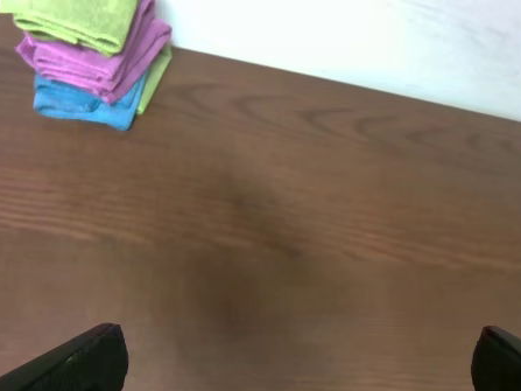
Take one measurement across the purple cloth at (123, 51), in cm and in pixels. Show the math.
True size ≈ 16.4 cm
Edge pixels: (42, 75), (168, 39)
Size in the image = √((168 - 42)² + (75 - 39)²) = 131 px
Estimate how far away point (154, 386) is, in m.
0.370
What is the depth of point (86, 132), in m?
0.486
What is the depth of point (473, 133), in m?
0.734
